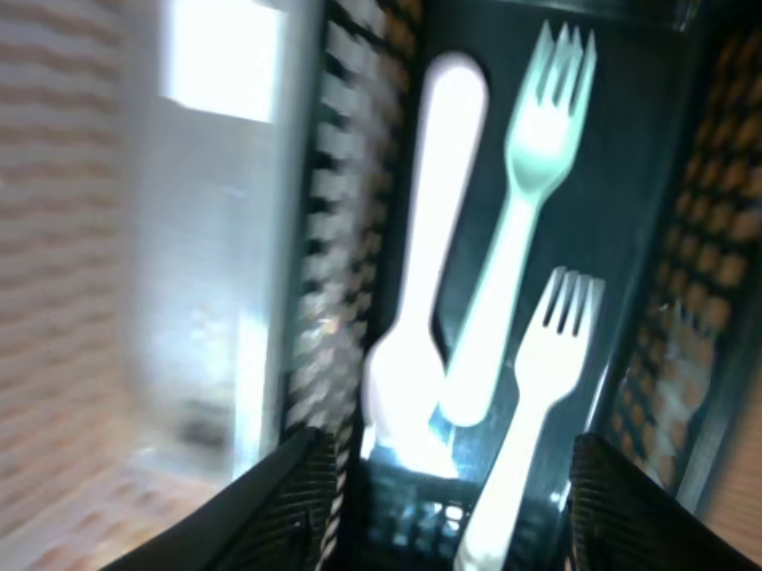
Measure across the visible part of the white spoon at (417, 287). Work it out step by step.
True span ≈ 16.5 cm
Endpoints: (392, 444), (455, 53)
Span in pixels = sqrt((455 - 392)^2 + (444 - 53)^2) = 396 px
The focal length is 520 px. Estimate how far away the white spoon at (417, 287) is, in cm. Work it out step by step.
Depth = focal length * true span / span in pixels = 520 * 16.5 / 396 = 21.7 cm
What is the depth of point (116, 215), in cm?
22.1
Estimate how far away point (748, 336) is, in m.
0.126
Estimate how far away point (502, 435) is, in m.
0.227
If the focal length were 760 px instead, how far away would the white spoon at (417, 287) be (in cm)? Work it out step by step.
Depth = focal length * true span / span in pixels = 760 * 16.5 / 396 = 31.7 cm
